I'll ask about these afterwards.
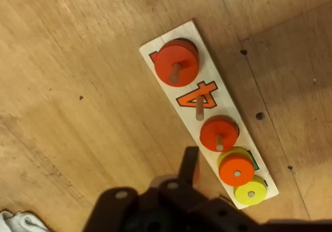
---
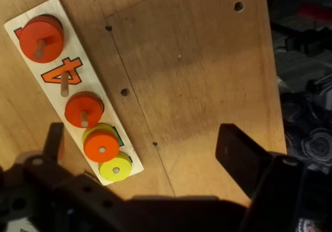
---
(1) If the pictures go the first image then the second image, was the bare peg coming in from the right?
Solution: Yes
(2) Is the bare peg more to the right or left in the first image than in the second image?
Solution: Right
